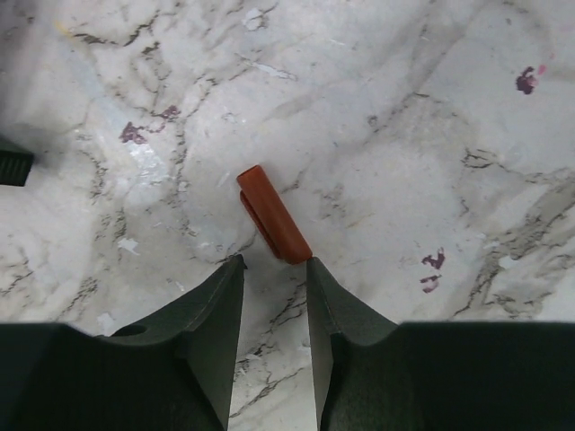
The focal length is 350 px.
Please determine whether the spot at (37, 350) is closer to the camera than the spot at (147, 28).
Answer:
Yep.
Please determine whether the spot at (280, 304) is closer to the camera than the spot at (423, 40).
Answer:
Nope.
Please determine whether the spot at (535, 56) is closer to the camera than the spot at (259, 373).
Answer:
Yep.
